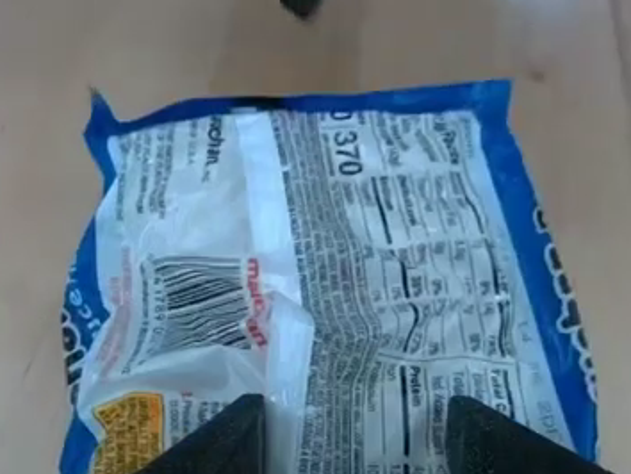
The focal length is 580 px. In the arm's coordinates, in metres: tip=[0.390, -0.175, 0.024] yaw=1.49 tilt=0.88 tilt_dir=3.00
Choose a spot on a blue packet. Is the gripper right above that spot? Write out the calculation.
Blue packet: pixel (330, 330)
Spot straight below the gripper: (347, 429)
Offset right in the image ≈ -0.004 m
Offset up in the image ≈ 0.021 m
Image right, in the arm's axes = (cos(yaw), sin(yaw)) = (cos(1.49), sin(1.49)) = (0.081, 0.997)
Image up, in the arm's axes = (-sin(yaw), cos(yaw)) = (-0.997, 0.081)
Move = offset right * image right + offset up * image up = -0.004 * (0.081, 0.997) + 0.021 * (-0.997, 0.081) = (-0.021, -0.002) m
Goal = tip + move = (0.390, -0.175) + (-0.021, -0.002) = (0.369, -0.177) m
Length of the move = sqrt((-0.021)^2 + (-0.002)^2) = 0.021 m
Lined up (within 0.02 m)? 0.021 >= 0.02, so no
